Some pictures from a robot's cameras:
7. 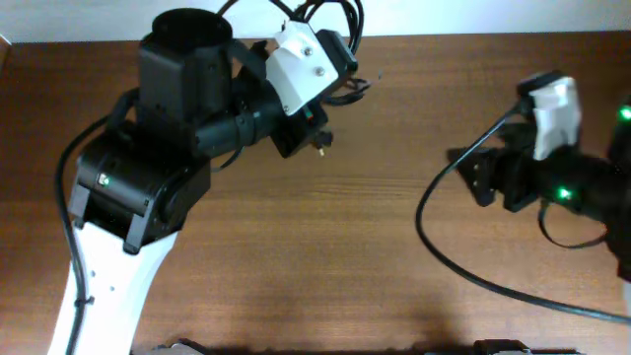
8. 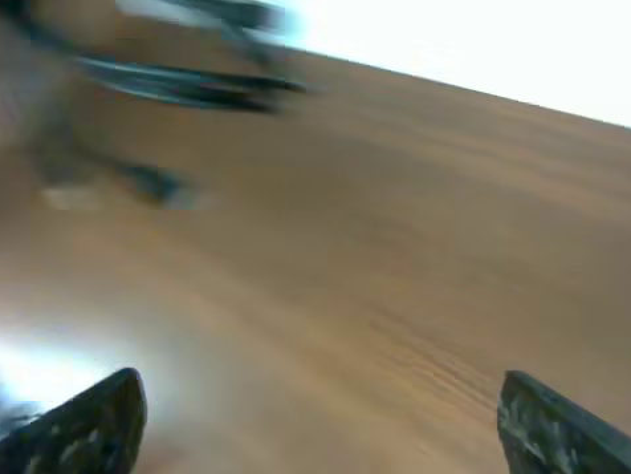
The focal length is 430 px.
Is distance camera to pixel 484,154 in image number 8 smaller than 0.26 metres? No.
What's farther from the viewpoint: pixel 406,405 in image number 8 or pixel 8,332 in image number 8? Pixel 8,332 in image number 8 sits farther back.
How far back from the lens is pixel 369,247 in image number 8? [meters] I'd say 0.570 metres.
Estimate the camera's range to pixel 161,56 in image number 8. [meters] Roughly 0.891 metres.
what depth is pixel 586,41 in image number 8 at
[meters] It's about 0.504 metres away.
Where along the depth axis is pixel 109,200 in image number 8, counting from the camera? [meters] 0.724 metres from the camera.
